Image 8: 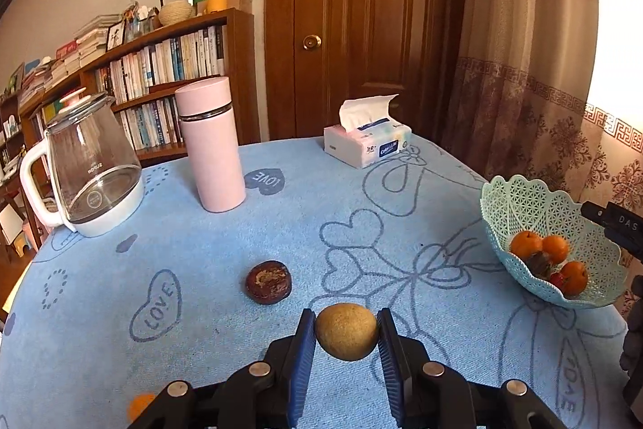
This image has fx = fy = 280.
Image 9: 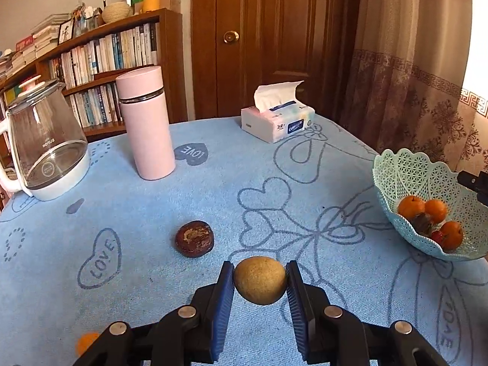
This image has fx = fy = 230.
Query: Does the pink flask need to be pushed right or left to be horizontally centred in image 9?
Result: Right
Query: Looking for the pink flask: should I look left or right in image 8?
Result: Left
